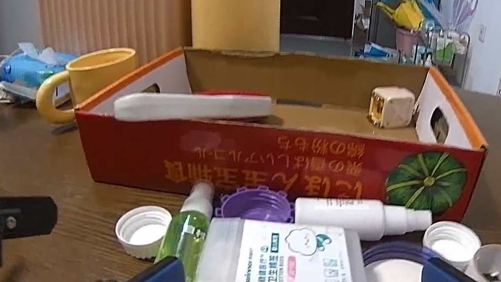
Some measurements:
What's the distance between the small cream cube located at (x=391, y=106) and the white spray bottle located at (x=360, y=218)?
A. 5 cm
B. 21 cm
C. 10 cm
B.
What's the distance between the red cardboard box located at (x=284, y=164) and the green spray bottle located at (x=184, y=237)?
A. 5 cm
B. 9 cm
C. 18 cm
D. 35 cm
B.
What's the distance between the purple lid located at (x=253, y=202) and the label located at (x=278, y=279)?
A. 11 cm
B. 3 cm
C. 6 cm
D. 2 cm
A.
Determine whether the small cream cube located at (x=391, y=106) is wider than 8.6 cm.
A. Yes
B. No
B.
